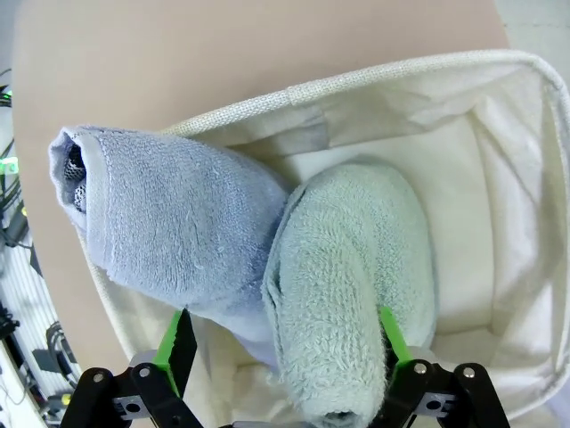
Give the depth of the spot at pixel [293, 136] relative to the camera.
21.3 cm

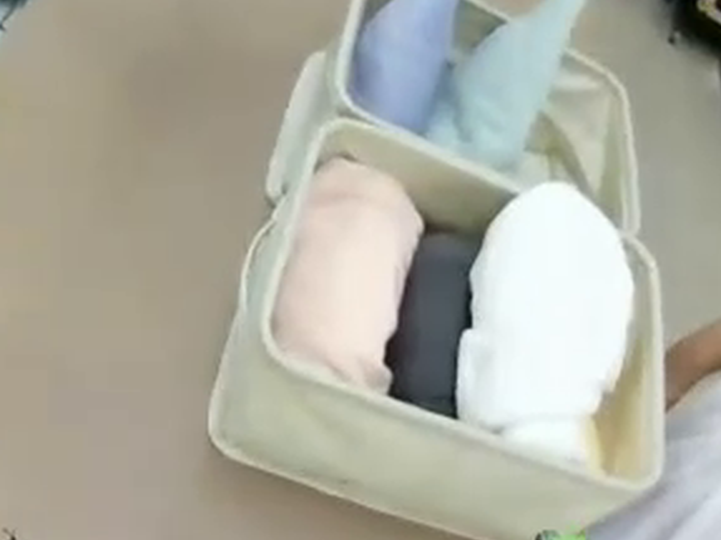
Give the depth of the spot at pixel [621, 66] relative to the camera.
278.4 cm

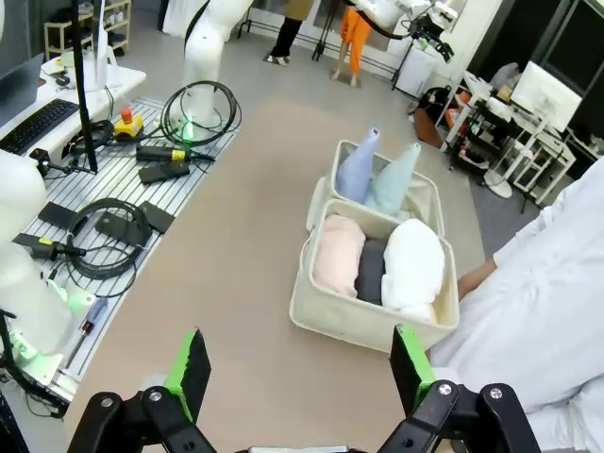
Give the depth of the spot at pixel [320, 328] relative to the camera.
58.5 cm

